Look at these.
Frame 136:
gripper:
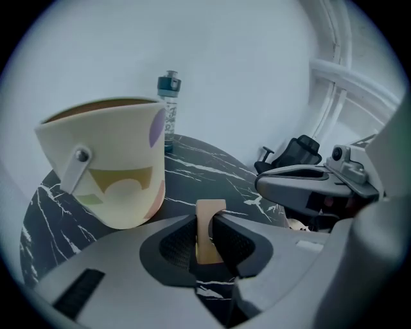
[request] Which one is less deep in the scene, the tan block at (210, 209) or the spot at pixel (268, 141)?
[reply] the tan block at (210, 209)
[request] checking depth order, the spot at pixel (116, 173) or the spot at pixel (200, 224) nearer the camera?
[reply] the spot at pixel (116, 173)
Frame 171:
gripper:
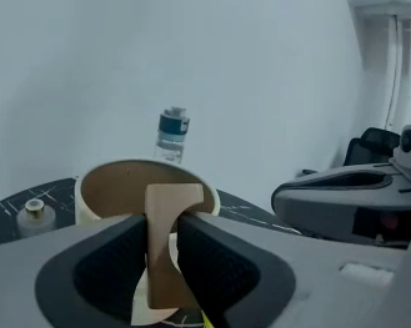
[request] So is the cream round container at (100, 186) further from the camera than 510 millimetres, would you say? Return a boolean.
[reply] false
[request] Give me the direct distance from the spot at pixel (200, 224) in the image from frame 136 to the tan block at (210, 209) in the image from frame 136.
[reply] approx. 21 millimetres
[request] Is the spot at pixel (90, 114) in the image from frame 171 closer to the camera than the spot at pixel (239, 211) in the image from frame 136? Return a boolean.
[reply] false
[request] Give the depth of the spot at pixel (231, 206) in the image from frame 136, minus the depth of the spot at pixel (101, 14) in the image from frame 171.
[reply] -176 millimetres
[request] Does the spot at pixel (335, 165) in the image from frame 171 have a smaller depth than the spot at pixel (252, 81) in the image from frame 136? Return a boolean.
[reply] false
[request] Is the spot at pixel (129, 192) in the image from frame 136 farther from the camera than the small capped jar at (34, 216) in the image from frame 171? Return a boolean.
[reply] false
